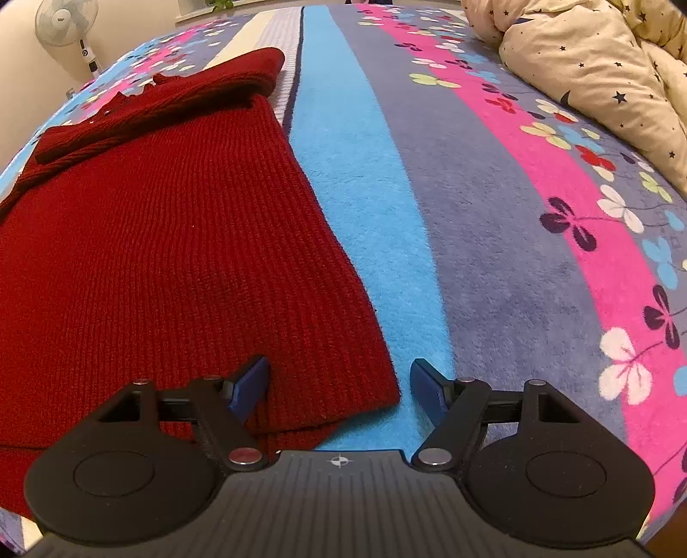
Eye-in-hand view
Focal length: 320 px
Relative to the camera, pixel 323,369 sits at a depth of 138 mm.
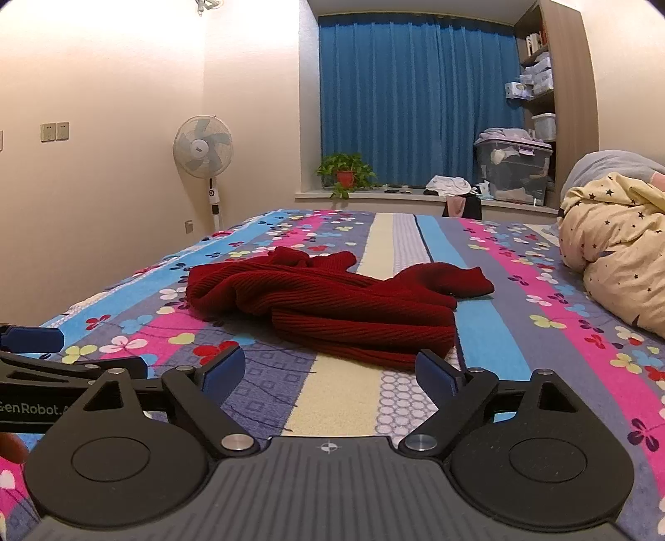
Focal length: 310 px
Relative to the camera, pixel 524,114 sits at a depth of 2070 mm.
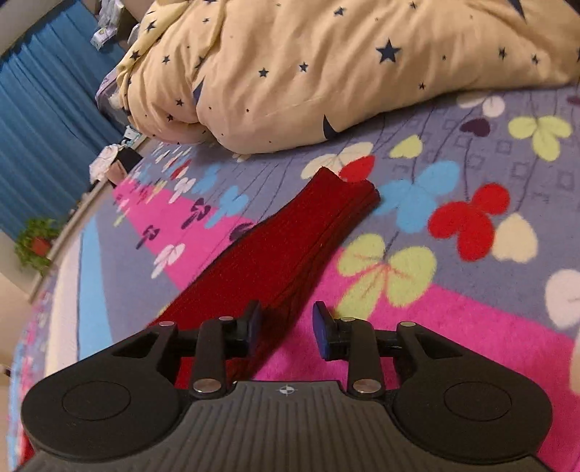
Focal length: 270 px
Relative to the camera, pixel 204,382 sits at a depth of 59 mm.
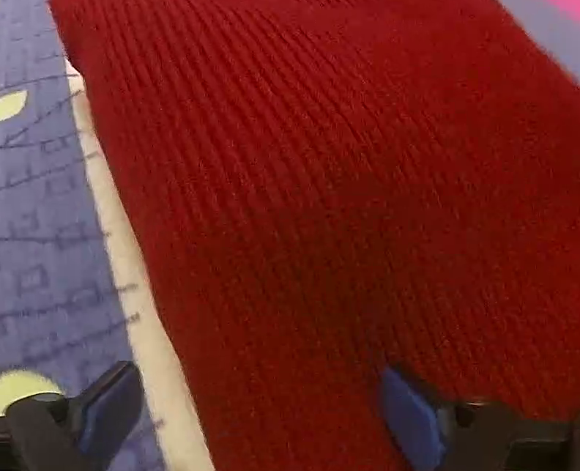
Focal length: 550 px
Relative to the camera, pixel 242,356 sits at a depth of 161 mm.
